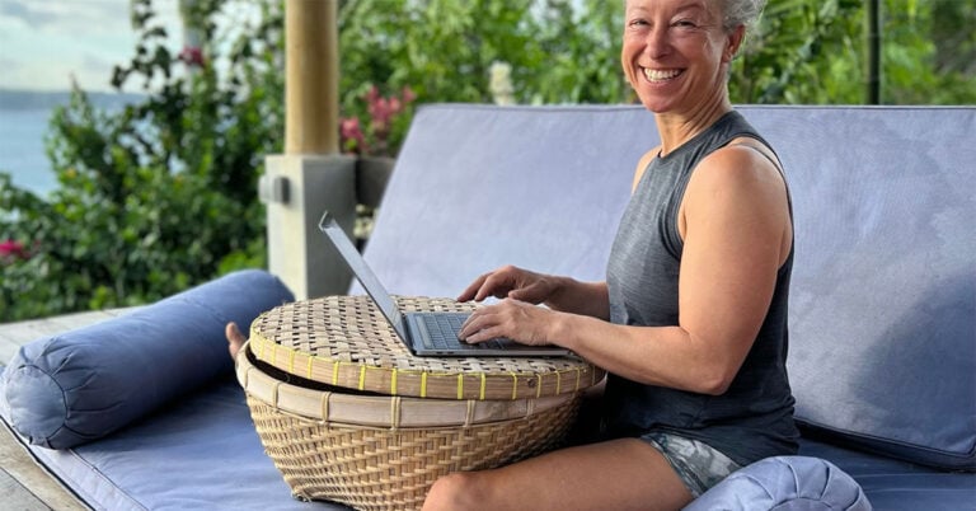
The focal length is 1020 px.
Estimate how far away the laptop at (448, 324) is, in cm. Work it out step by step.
Edges: (321, 214), (571, 356)
Actual size ≈ 42.6 cm
Size in pixels = √((571 - 321)² + (356 - 214)²) = 288 px
Distance from the camera = focal length · actual size / size in pixels = 1020 · 42.6 / 288 = 150.9 cm
